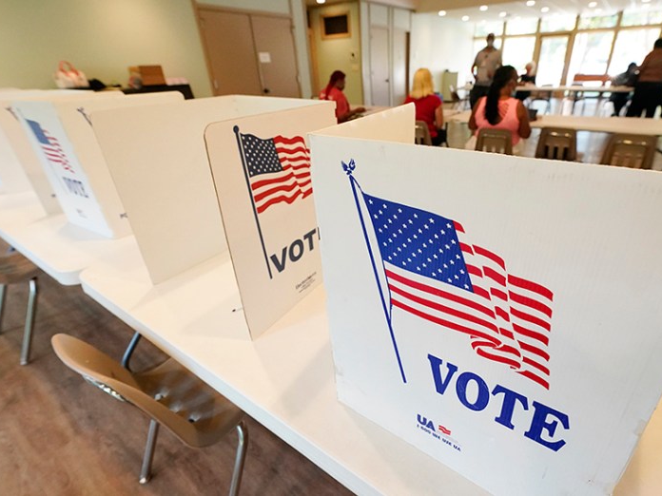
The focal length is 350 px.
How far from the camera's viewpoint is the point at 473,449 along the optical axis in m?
0.57

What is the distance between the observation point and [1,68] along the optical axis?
3.68 m

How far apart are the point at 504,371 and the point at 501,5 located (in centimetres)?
1007

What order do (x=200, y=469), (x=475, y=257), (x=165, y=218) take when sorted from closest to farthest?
(x=475, y=257)
(x=165, y=218)
(x=200, y=469)

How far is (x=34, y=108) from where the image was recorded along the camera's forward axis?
1414mm

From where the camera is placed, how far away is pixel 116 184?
106 centimetres

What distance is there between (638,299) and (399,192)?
0.96 feet

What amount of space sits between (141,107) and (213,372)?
77 centimetres

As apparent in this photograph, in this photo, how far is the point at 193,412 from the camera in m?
1.23

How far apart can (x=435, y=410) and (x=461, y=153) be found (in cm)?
44

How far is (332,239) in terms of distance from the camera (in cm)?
58

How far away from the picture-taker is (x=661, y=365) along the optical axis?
1.11 feet

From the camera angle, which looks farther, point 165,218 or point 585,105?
point 585,105

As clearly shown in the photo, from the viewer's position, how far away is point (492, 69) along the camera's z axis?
206 inches

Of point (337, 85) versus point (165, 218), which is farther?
point (337, 85)

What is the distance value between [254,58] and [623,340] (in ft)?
20.3

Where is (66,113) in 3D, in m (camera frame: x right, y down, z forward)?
(-0.89, -0.46, 1.31)

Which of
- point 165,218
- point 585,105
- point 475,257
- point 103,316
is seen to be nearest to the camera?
point 475,257

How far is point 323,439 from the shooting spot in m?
0.70

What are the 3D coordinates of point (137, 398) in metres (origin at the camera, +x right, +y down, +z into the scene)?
(-0.44, 0.35, 0.88)

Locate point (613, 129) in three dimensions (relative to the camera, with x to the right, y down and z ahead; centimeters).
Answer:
(242, -102, 278)

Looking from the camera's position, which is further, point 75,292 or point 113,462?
point 75,292

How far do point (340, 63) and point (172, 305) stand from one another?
8.11m
